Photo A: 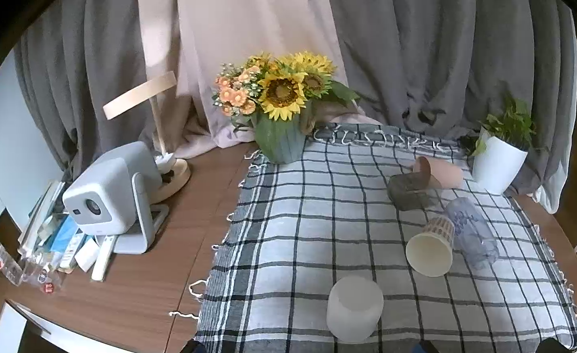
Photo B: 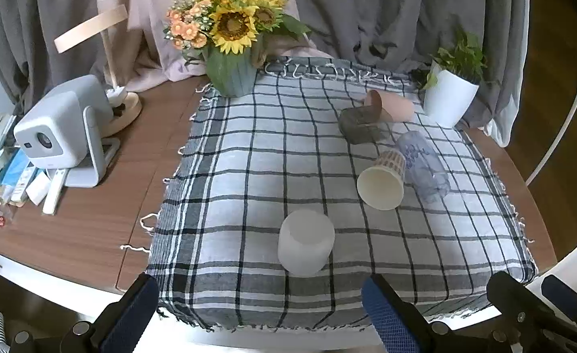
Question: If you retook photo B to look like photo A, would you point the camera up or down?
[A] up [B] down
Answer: [A]

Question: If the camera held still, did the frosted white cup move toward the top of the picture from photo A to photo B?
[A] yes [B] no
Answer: [A]

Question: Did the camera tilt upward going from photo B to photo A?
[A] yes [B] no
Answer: [A]

